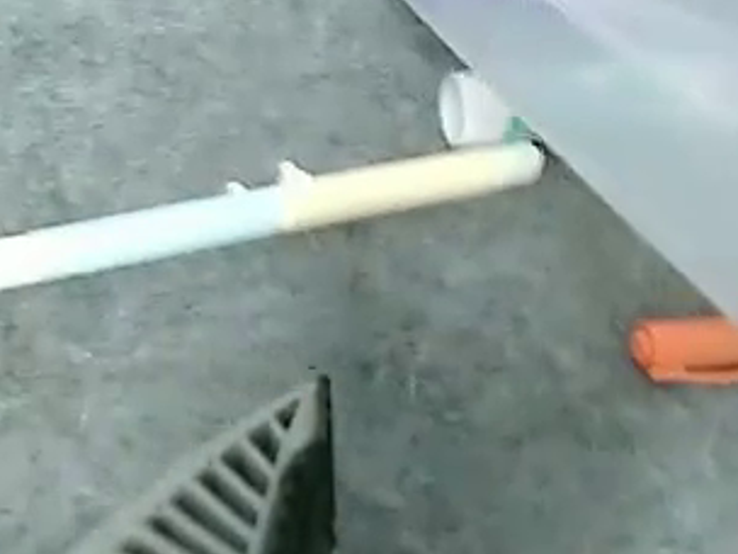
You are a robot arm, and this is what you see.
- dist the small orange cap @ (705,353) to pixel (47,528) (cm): 15.7
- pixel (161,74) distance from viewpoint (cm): 28.6
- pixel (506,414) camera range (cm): 26.2
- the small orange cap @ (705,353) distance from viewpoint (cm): 26.8
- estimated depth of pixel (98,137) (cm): 27.5
